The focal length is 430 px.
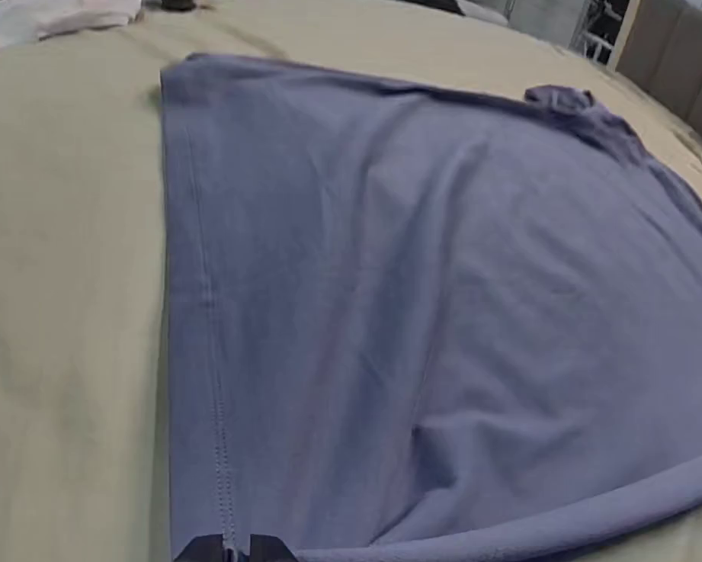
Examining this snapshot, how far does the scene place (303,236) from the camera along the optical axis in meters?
0.236

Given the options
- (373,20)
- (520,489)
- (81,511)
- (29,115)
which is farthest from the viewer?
(373,20)

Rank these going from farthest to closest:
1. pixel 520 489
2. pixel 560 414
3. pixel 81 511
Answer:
pixel 560 414
pixel 520 489
pixel 81 511

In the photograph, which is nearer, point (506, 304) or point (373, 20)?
point (506, 304)

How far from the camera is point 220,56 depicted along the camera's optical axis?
36.5cm

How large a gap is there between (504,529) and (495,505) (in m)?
0.012

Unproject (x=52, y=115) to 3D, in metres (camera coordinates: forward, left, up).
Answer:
(0.292, 0.239, 0.154)

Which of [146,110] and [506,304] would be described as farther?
[146,110]

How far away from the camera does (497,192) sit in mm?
328

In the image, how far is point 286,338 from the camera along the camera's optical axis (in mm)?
190

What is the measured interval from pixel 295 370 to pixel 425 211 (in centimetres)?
14.8

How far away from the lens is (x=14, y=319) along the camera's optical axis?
160 millimetres

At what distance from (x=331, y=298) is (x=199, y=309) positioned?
0.209ft

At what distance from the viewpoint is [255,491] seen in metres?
0.139

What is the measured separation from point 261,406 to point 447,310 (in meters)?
0.114

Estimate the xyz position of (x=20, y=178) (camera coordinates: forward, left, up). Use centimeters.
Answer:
(22.9, 21.5, 8.0)

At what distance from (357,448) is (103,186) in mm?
215

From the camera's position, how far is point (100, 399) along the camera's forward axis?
14.8 cm

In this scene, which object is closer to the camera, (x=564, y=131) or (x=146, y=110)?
(x=146, y=110)

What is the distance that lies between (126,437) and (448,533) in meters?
0.133

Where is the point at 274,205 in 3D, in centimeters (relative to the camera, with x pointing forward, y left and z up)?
(25.0, 4.3, 4.5)

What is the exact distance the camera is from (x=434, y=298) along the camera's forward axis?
0.229m

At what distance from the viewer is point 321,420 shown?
0.545ft
